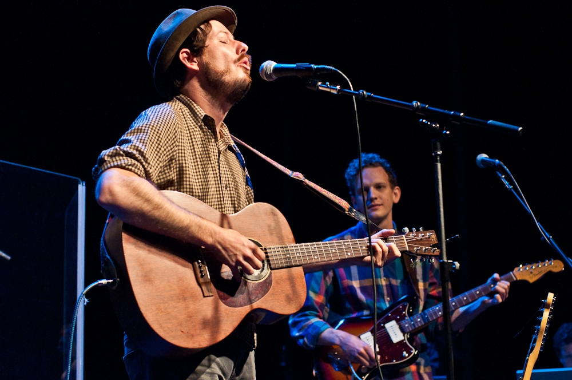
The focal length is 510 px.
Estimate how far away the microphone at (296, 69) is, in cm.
241.2
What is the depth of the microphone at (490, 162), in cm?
326.6
